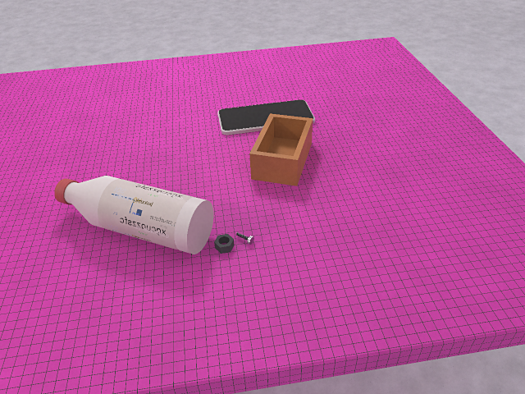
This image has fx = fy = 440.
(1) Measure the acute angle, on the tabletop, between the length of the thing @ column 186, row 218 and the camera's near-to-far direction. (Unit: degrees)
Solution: 67°.
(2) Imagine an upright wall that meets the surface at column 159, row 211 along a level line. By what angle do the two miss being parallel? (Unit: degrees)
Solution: 59°.
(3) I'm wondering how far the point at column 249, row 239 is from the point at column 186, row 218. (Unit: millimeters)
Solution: 79 mm.
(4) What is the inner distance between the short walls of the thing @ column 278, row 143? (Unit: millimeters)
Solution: 88 mm.
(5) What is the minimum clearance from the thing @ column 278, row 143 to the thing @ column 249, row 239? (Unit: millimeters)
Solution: 104 mm.
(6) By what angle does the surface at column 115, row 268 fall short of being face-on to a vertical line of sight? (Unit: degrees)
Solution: 0°.
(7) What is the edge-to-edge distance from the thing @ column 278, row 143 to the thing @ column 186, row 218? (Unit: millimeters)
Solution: 100 mm.
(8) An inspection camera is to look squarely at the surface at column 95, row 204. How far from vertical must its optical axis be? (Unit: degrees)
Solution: 53°.
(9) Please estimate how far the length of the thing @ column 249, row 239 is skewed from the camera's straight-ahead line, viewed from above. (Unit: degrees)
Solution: 55°.
